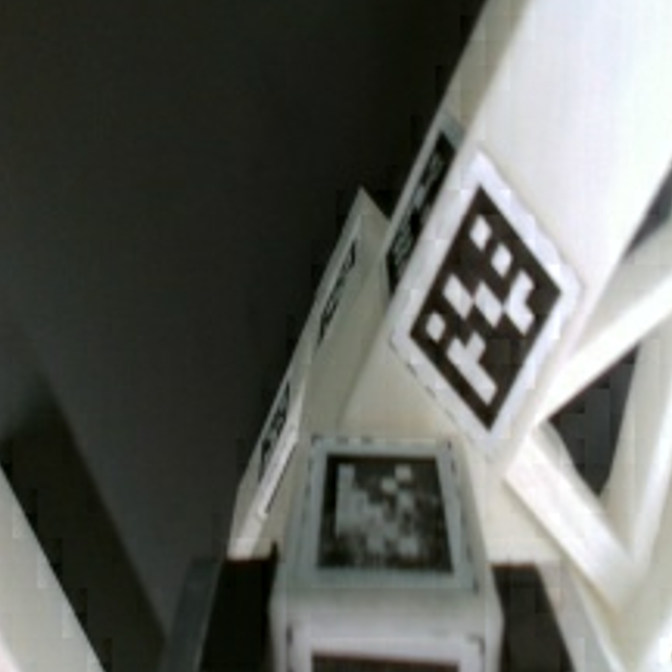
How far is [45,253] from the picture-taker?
0.649 ft

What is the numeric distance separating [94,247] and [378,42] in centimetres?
11.9

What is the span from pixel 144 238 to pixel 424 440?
0.459 feet

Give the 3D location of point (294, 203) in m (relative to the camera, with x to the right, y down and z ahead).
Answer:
(-0.016, -0.029, 0.190)

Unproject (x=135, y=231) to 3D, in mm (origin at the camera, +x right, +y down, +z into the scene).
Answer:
(-79, -23, 194)

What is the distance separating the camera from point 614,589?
11.1cm

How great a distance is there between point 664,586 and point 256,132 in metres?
0.148

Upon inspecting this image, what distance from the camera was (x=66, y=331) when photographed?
0.204 m

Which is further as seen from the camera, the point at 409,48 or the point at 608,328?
the point at 409,48

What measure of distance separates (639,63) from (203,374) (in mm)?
167

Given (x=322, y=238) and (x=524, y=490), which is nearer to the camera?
(x=524, y=490)

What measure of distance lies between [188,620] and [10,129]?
0.564 ft

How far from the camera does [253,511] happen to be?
0.183 m

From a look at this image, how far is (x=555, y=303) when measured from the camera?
3.51 inches

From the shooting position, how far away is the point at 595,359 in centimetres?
10.0

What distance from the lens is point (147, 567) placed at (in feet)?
0.742

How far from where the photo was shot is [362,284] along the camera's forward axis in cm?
12.5

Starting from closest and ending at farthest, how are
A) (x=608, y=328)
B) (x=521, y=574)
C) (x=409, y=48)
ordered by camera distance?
1. (x=521, y=574)
2. (x=608, y=328)
3. (x=409, y=48)

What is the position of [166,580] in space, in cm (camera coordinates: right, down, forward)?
(-7.8, 6.3, 22.7)

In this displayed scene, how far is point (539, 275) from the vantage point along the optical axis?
88mm

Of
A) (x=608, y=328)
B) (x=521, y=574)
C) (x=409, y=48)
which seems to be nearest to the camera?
(x=521, y=574)

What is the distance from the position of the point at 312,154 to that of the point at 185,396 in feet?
0.261

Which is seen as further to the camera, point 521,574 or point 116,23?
point 116,23
